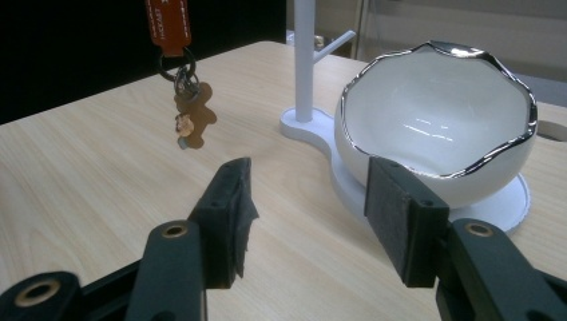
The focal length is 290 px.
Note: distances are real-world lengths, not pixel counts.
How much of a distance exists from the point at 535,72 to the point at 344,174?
5.458 ft

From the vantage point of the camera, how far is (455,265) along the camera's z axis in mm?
64

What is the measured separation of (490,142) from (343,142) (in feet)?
0.366

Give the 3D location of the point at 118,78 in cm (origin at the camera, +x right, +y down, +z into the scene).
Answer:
(-37.5, -18.7, 65.9)

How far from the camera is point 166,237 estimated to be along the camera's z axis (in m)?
0.065

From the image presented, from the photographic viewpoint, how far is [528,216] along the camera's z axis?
0.789 feet

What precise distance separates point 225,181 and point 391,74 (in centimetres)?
21.3

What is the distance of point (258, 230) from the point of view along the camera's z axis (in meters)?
0.236

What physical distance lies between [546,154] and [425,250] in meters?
0.338

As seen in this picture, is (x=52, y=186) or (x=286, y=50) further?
(x=286, y=50)

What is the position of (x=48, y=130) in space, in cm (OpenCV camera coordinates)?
(-29.9, -3.8, 36.8)

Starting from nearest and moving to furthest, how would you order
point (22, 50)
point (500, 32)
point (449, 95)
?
point (449, 95) → point (22, 50) → point (500, 32)

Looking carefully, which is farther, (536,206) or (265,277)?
(536,206)

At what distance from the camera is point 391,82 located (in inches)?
9.96

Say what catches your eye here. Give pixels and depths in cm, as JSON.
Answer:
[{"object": "small charm", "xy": [190, 117], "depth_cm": 22.3}, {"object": "bowl", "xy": [435, 126], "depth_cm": 25.8}, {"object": "brown leather tag", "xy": [167, 23], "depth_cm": 18.4}]

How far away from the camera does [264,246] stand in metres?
0.223

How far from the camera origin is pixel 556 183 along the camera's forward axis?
270mm

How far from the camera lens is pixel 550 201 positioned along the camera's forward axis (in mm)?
253
